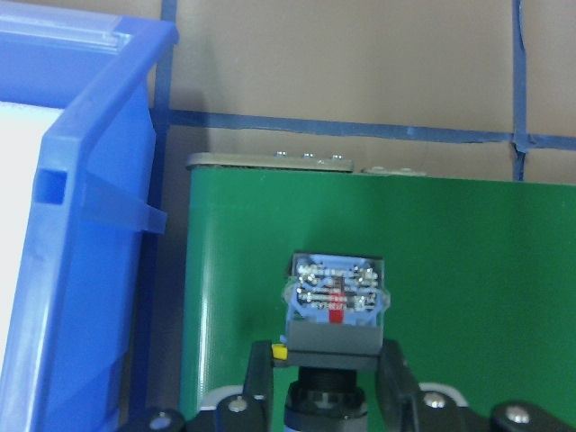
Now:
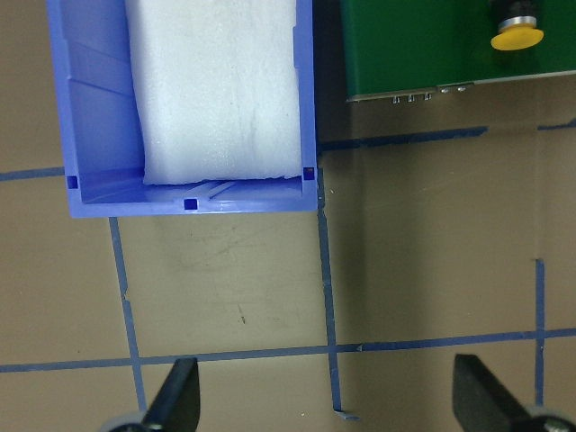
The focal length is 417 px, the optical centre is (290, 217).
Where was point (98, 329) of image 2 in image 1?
out of view
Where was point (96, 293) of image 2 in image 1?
out of view
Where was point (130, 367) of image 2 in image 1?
out of view
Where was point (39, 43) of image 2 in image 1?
out of view
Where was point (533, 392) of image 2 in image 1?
out of view
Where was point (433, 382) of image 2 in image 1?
out of view
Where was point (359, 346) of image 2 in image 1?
out of view
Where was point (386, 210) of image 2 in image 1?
out of view
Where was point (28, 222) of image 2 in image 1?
out of view
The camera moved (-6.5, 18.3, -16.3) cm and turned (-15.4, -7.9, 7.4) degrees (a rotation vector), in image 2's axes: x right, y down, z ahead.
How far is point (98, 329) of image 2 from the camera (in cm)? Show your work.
Same point in image 1: out of view, so can't triangulate
Depth by eye: about 50.7 cm
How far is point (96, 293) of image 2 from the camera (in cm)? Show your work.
Same point in image 1: out of view, so can't triangulate
Depth by eye: about 49.9 cm
